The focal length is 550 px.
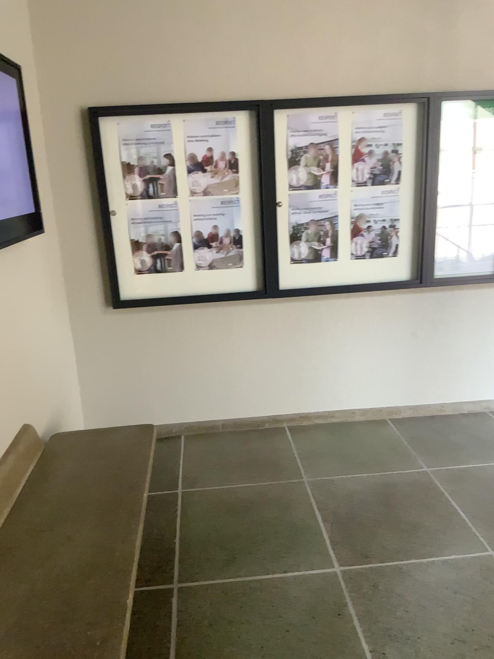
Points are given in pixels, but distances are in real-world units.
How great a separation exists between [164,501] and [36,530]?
38.1 inches

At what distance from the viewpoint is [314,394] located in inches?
142

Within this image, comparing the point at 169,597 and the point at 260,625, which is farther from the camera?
the point at 169,597

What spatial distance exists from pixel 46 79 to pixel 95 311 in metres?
1.30

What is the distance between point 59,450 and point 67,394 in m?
0.64

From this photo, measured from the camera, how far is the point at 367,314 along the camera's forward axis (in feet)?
11.5

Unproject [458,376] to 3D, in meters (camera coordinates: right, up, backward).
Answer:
(1.41, -0.36, -3.65)

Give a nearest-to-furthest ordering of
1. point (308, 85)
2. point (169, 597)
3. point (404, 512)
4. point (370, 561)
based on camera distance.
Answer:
point (169, 597) → point (370, 561) → point (404, 512) → point (308, 85)

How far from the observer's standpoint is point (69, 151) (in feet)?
10.1

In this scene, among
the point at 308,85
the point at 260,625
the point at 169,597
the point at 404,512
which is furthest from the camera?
the point at 308,85

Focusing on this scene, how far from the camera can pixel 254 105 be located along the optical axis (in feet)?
10.1

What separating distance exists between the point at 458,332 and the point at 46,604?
2894mm

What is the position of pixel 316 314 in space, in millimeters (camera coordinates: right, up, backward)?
(446, 52, -3467)

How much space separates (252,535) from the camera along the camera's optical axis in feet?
8.27

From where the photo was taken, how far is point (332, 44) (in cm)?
305

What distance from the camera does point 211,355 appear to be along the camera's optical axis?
11.4 ft

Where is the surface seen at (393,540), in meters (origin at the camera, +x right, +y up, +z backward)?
(0.66, -0.97, -2.44)

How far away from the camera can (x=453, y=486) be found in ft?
9.27

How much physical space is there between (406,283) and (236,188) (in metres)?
1.22

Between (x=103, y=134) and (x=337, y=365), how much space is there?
1992 millimetres

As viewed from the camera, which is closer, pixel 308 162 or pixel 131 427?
pixel 131 427

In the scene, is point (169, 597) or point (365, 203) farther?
point (365, 203)

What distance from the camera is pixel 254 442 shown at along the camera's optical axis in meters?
3.41
